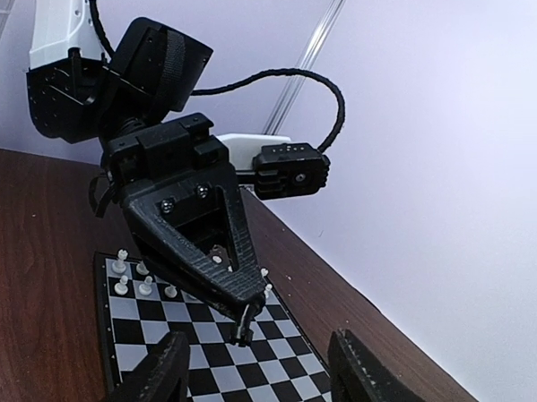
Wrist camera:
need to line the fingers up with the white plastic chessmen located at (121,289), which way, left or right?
left

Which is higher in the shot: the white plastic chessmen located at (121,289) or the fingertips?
the white plastic chessmen located at (121,289)

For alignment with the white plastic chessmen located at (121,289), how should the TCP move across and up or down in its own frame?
153 millimetres left, then 146 millimetres down

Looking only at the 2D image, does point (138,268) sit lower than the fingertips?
no

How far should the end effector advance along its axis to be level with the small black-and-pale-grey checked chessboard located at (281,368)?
140 millimetres

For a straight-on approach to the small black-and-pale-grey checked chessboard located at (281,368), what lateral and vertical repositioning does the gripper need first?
29 millimetres right, then 240 millimetres down

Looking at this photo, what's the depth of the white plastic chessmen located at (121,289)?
310 millimetres

